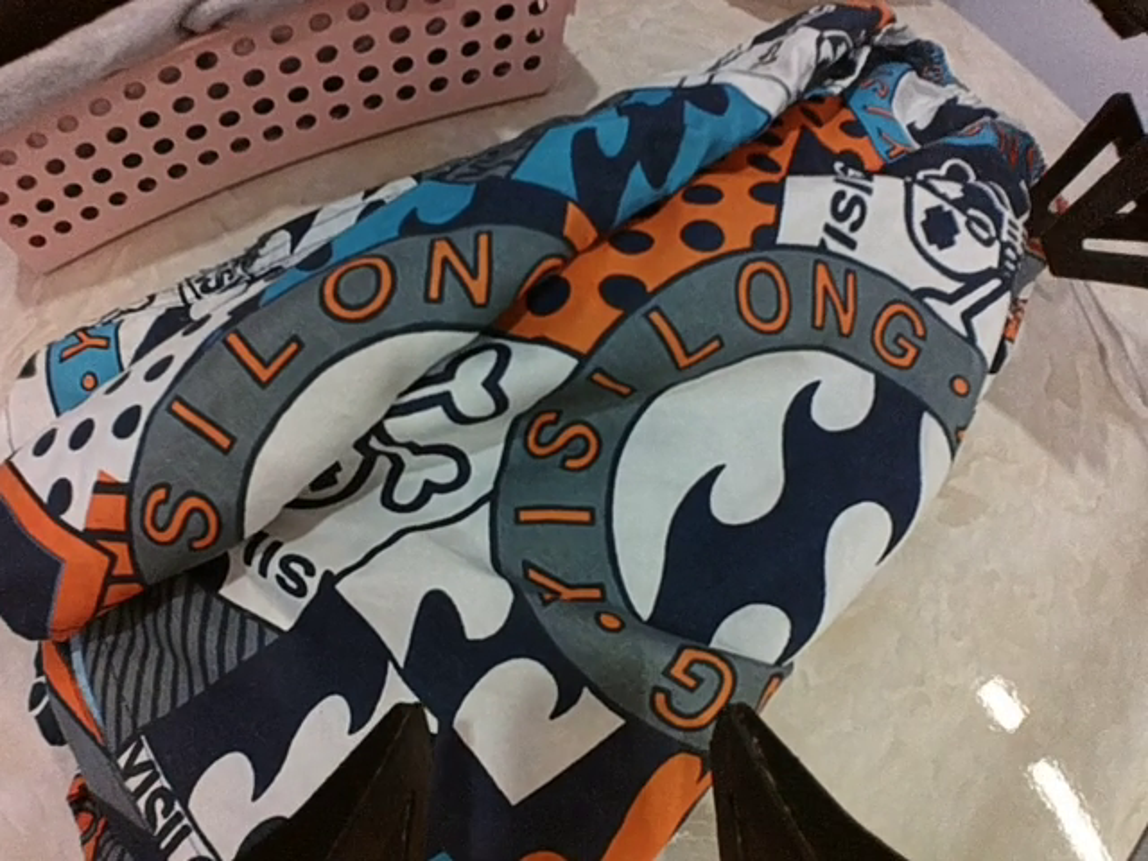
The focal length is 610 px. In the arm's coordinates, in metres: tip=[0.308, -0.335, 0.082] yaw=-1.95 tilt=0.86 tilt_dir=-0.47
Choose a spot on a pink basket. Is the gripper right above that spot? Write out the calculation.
Pink basket: pixel (248, 99)
Where the gripper would land: (555, 722)
Error right in the picture ≈ -0.125 m
Error up in the picture ≈ 0.204 m
Picture right, in the arm's axes = (cos(yaw), sin(yaw)) = (cos(-1.95), sin(-1.95)) = (-0.370, -0.929)
Picture up, in the arm's axes = (-sin(yaw), cos(yaw)) = (0.929, -0.370)
Move = error right × picture right + error up × picture up = -0.125 × (-0.370, -0.929) + 0.204 × (0.929, -0.370) = (0.236, 0.041) m
New position = tip + move = (0.308, -0.335) + (0.236, 0.041) = (0.544, -0.294) m
Distance to move = √(0.236² + 0.041²) = 0.240 m
Lined up (within 0.02 m)? 0.240 ≥ 0.02, so no
